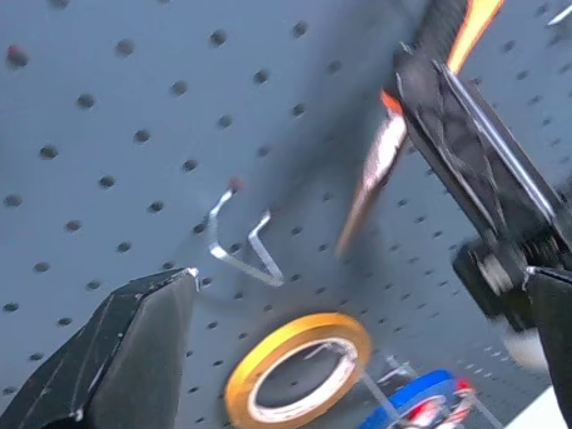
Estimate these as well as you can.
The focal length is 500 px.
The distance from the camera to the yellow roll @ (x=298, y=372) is 33 centimeters.
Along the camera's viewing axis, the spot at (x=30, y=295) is 22 centimeters out.
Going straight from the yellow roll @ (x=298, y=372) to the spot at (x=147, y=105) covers 21 centimeters.
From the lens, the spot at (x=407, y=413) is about 42 centimeters away.
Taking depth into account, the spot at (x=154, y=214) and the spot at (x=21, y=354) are 9 centimeters apart.
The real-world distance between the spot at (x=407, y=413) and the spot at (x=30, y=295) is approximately 32 centimeters.
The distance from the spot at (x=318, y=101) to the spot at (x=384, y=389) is 27 centimeters.
